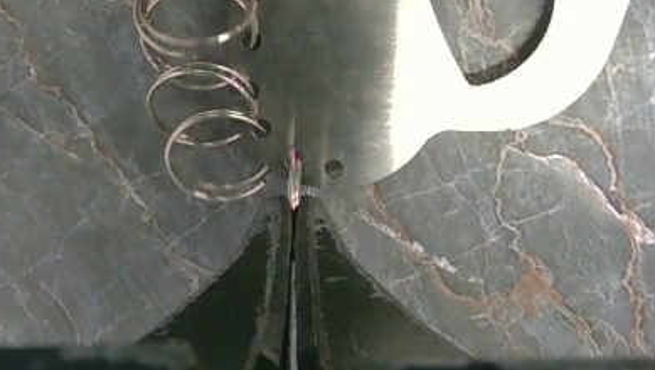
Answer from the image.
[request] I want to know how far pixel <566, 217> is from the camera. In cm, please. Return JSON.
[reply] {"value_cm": 16.6}
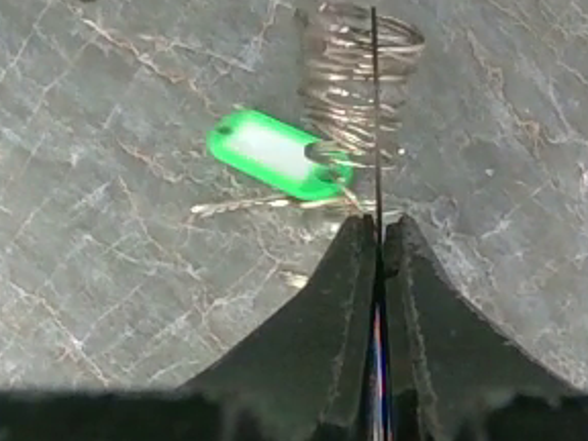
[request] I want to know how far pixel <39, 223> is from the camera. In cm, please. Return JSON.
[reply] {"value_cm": 27.5}
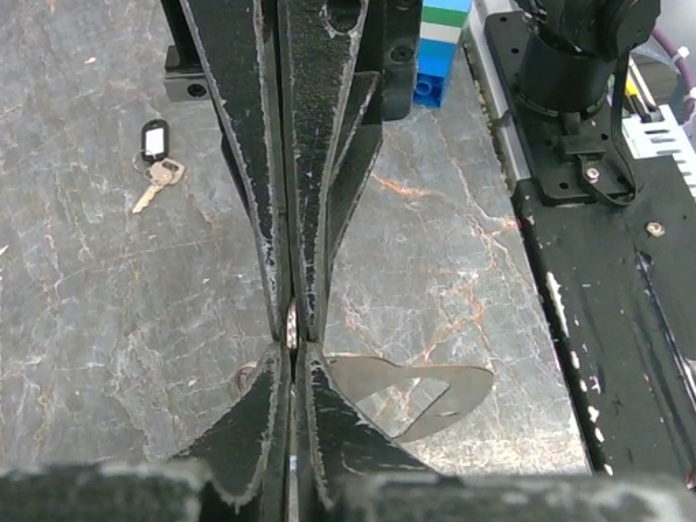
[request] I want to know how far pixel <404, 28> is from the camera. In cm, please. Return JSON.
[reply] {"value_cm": 16.4}
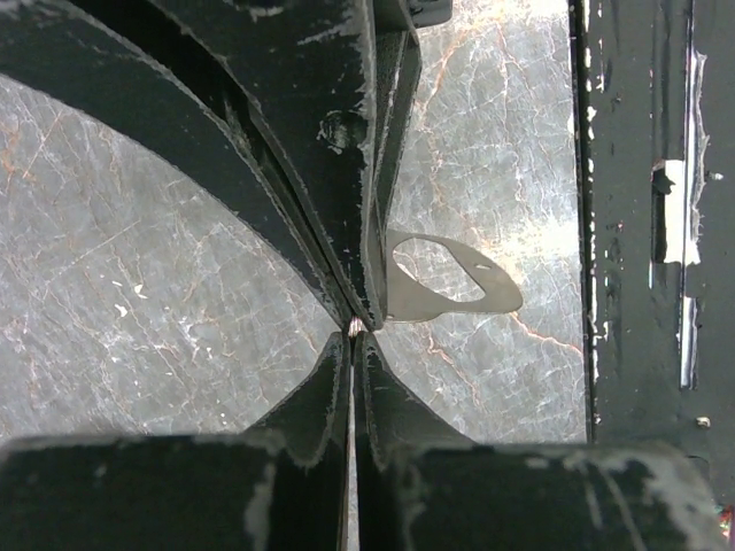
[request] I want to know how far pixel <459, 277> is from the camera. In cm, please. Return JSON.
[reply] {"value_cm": 36.0}
